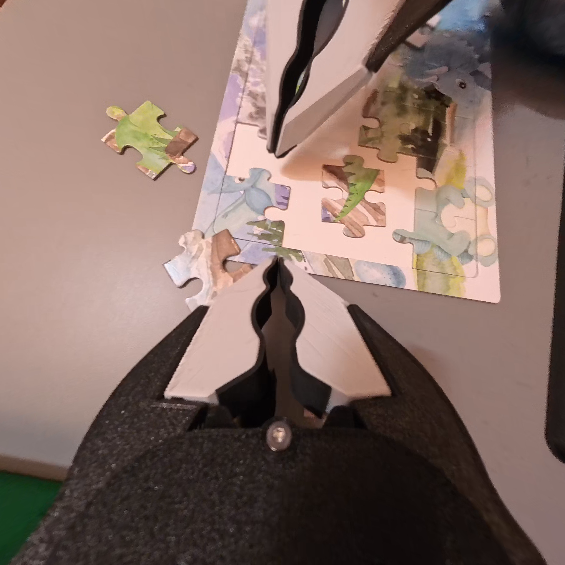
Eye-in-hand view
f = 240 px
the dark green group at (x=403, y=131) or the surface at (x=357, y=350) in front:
surface at (x=357, y=350)
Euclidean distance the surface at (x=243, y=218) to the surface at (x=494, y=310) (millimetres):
183
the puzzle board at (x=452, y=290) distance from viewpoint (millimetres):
162
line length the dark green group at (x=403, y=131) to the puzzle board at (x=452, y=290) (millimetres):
128
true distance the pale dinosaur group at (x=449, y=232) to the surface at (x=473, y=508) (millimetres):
174
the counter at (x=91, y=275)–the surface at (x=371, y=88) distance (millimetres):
247
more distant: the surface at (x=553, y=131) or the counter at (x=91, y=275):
surface at (x=553, y=131)
